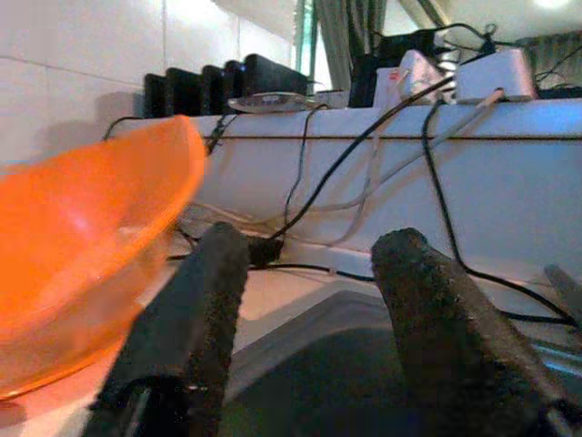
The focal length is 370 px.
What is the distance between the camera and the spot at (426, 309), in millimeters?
73 millimeters
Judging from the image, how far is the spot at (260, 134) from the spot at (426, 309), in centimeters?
52.3 centimeters
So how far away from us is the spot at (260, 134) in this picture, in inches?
22.4 inches
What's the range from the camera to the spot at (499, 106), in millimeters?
377 millimeters
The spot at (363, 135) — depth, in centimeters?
43.3 centimeters
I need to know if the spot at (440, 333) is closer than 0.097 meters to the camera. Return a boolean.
true
